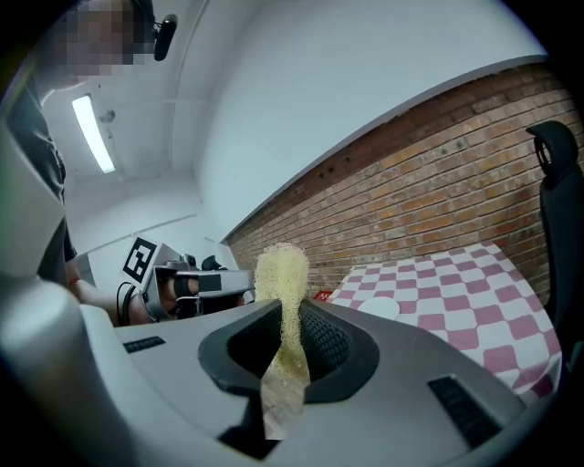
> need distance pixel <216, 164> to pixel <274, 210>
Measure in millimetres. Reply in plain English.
In the real scene, pixel <216, 164> and pixel <274, 210> are separated by 1071mm, point to point.
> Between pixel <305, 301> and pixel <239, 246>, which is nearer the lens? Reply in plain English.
Comparing pixel <239, 246> and pixel <305, 301>, the smaller distance from the camera belongs to pixel <305, 301>.
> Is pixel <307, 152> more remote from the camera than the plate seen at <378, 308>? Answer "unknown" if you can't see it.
Yes.
